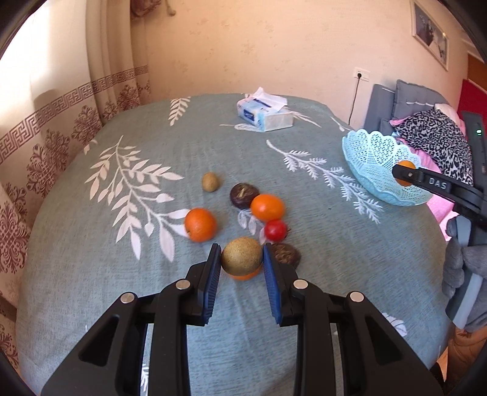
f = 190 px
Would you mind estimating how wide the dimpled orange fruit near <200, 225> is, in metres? About 0.037 m, judging by the image.
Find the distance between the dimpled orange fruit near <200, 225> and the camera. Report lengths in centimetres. Somewhere near 19.7 cm.
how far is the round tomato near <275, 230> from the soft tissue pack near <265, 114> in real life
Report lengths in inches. roughly 11.2 in
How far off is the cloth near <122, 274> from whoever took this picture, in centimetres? 17.4 cm from the camera.
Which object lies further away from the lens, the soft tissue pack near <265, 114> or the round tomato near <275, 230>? The soft tissue pack is the more distant one.
